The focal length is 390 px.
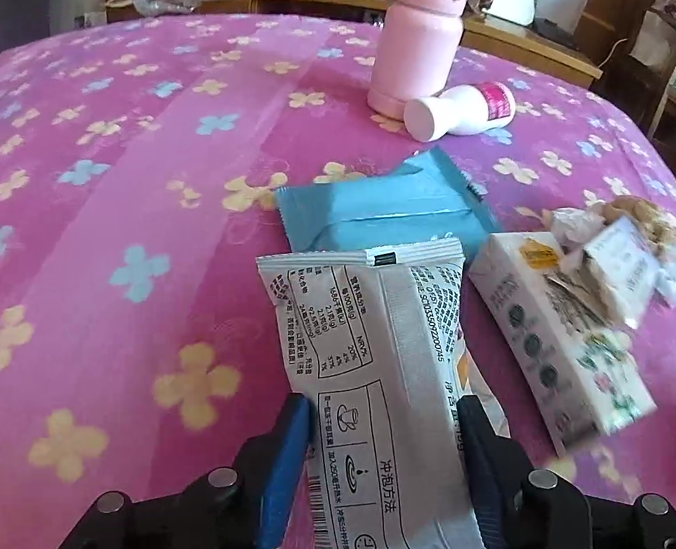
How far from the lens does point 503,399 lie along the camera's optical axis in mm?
170

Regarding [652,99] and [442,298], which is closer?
[442,298]

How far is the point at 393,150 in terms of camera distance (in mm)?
300

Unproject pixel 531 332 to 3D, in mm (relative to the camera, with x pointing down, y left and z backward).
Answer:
(26, -89, -164)

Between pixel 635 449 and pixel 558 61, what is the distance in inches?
54.45

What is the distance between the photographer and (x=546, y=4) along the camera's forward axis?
1147 mm

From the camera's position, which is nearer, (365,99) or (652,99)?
(365,99)

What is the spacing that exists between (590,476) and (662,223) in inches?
7.63

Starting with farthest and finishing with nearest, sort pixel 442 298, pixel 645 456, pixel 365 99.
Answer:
pixel 365 99 > pixel 645 456 > pixel 442 298

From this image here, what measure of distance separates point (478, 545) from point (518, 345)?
0.109 meters

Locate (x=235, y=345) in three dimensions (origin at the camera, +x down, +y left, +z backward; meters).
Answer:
(0.032, 0.048, -0.176)

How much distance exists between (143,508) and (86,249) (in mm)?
190

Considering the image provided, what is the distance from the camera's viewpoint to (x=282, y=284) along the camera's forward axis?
13.9cm

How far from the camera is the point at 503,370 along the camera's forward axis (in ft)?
0.590

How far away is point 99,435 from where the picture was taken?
0.139 metres

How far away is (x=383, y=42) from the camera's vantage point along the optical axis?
11.71 inches

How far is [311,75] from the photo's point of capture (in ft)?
1.280

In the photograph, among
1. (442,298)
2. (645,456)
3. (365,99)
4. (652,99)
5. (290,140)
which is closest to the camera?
(442,298)

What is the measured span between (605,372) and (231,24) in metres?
0.673

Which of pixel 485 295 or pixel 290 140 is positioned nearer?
pixel 485 295

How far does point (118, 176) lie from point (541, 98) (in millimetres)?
536

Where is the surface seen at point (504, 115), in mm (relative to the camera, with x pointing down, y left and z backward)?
(-152, -149, -319)

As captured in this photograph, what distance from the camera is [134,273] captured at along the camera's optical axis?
0.647ft
